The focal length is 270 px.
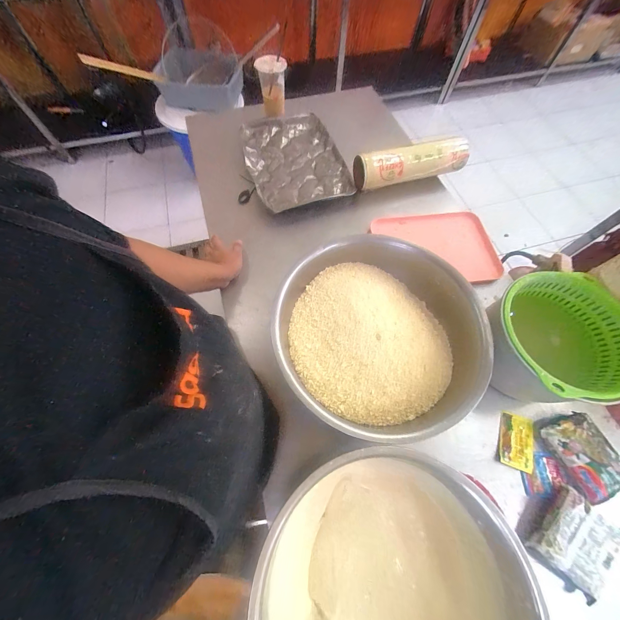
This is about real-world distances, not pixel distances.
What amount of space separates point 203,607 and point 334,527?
714 millimetres

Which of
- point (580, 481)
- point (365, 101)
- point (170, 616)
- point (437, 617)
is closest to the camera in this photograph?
point (437, 617)

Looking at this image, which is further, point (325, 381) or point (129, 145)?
point (129, 145)

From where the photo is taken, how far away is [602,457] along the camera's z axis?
479 mm

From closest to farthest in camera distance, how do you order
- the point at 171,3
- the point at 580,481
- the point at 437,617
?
1. the point at 437,617
2. the point at 580,481
3. the point at 171,3

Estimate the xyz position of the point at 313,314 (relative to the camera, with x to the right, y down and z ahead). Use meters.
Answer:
(0.008, 0.009, 0.546)

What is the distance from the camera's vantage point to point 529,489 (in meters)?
0.494

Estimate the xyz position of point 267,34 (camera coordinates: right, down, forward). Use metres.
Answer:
(-0.235, -1.539, 1.497)

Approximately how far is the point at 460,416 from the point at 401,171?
25.45 inches

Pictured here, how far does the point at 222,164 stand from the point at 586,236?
1548 millimetres

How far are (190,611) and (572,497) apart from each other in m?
1.033

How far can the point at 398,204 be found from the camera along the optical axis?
0.827 meters

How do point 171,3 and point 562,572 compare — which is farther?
point 171,3

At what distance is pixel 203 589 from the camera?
0.813 meters

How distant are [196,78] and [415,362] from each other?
207.6 cm

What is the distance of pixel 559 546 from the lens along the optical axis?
42.8 centimetres

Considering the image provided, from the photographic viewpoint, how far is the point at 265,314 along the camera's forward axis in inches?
24.77

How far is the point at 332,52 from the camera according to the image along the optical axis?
82.61 inches

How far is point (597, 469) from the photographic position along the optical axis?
0.472 m

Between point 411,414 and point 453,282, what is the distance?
264mm

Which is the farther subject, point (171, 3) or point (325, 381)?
point (171, 3)

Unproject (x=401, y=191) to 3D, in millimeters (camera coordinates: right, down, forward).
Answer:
(280, -364, 823)

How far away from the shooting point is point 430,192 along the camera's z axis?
814 millimetres
